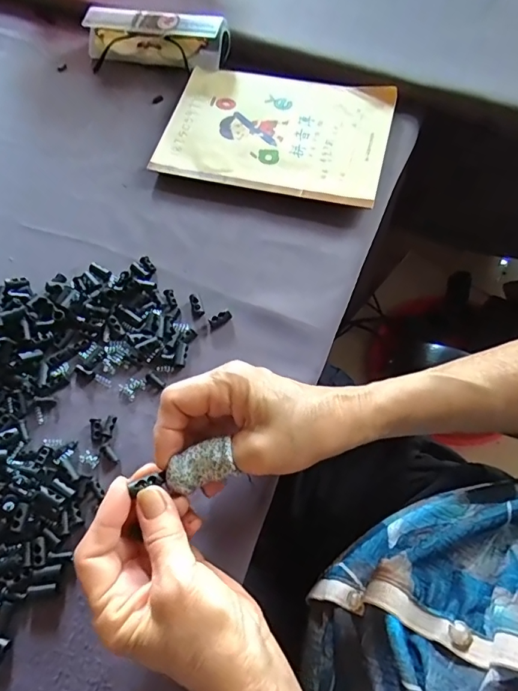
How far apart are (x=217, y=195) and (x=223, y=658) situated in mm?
352

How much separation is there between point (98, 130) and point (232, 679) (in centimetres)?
47.5

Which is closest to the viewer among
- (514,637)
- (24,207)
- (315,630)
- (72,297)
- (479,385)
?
(514,637)

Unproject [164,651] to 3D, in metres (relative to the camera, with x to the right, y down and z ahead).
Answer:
(-0.044, 0.143, 0.214)

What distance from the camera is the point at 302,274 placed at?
39.1 centimetres

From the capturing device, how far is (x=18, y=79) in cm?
50.4

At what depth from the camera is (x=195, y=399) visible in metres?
0.26

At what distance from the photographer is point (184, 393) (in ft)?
0.84

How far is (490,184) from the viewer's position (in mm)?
524

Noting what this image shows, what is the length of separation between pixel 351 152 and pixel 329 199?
2.34 inches

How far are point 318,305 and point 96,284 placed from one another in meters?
0.18

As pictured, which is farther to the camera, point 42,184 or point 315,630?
point 42,184

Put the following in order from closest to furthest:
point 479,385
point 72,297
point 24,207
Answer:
point 479,385 < point 72,297 < point 24,207

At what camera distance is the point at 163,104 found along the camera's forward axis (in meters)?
0.48

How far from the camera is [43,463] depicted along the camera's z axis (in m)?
0.32

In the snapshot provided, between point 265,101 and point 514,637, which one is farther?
point 265,101

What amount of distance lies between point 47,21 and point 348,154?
1.382 feet

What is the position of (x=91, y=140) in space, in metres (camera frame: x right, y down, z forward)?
(-0.168, -0.205, 0.459)

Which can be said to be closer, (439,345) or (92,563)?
(92,563)

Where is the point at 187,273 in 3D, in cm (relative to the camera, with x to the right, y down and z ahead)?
(-6.1, -6.1, 39.0)

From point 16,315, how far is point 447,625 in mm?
358

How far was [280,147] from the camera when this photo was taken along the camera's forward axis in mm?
433

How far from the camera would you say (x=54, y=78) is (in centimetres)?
50.7
